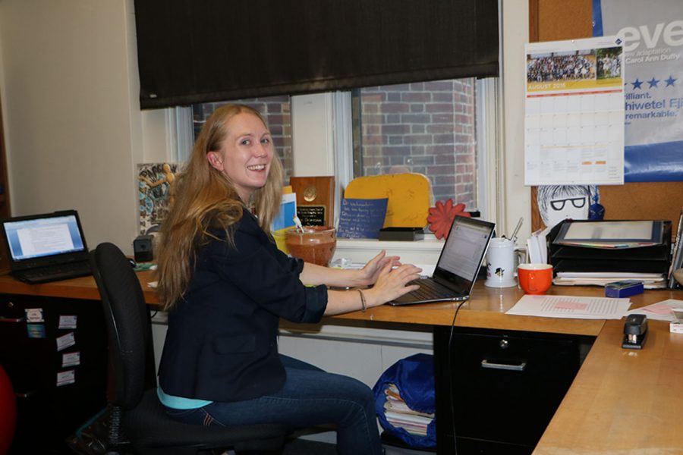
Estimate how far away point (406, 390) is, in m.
2.439
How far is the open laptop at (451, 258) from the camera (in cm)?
215.2
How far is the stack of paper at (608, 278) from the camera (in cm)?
215.4
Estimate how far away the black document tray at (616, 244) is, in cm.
216.8
